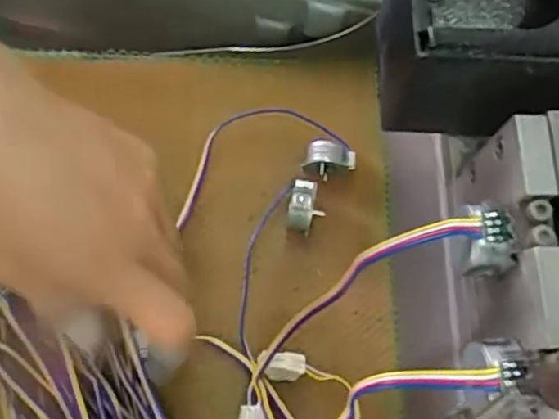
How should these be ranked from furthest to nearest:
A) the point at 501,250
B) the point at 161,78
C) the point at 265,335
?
the point at 161,78, the point at 265,335, the point at 501,250

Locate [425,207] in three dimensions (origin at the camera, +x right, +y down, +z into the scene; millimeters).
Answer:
(82, -1, 329)

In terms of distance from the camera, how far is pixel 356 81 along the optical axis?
0.366m

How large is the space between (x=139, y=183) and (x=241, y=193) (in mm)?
130

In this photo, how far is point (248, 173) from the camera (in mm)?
357

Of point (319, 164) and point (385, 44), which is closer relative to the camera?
point (385, 44)

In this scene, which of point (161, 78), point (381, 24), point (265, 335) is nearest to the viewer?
point (381, 24)

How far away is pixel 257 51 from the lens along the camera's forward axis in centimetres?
37.6

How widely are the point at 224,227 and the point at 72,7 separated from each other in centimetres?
19.3

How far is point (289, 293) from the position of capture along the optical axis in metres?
0.336

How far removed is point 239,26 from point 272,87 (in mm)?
47

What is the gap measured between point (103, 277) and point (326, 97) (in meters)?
0.212

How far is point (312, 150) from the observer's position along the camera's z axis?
1.124 ft

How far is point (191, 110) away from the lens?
37.8 cm

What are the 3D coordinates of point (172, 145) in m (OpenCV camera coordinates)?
(-0.067, -0.040, 0.374)

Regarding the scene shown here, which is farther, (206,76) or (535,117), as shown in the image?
(206,76)

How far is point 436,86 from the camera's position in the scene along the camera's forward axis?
0.207 m

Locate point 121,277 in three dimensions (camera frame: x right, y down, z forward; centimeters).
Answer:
(-5.6, 2.4, 21.2)

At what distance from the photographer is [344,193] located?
1.147 feet

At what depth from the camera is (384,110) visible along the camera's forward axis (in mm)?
234

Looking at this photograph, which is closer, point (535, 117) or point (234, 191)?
point (535, 117)

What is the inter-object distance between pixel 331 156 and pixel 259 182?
48 mm

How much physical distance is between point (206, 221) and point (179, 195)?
2.5cm
